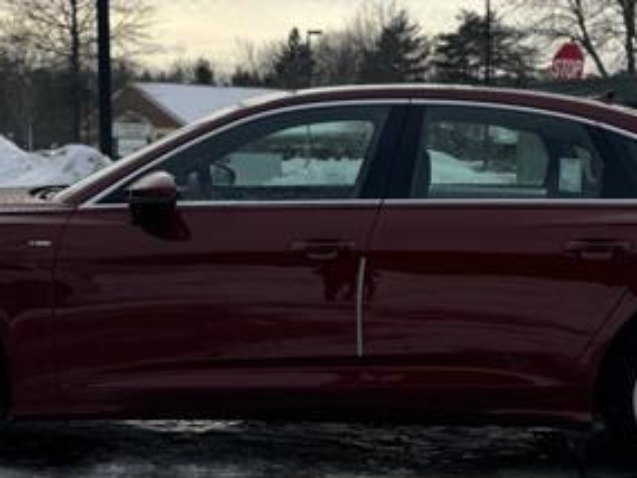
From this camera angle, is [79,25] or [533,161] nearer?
[533,161]

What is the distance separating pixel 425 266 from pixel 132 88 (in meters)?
73.4

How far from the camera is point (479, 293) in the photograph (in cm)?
480

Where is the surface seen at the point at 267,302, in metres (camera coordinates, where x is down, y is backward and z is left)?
(0.25, -4.84, 0.20)

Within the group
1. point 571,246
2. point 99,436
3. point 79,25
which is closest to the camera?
point 571,246

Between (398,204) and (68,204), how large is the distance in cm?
131

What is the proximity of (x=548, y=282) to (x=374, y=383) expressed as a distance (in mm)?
779

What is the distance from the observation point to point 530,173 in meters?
4.96

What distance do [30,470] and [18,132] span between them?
63.0 m

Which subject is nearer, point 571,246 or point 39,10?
point 571,246

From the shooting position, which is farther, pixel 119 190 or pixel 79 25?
pixel 79 25

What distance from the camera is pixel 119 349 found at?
4876mm

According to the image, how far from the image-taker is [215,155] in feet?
16.4

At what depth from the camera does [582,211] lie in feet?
15.9

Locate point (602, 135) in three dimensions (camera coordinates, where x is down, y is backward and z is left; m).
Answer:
(-0.42, -4.98, -1.14)

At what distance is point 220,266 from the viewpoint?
4841mm

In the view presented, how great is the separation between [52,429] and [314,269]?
5.72ft

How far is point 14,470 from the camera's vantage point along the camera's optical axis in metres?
5.08

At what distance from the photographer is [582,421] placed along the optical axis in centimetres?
487

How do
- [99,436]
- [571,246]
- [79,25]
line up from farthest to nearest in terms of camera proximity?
[79,25] → [99,436] → [571,246]

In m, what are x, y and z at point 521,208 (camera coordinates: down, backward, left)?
(-0.12, -4.86, -0.79)

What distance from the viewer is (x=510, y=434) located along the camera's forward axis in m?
5.79

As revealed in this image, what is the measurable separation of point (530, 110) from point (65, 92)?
135 ft
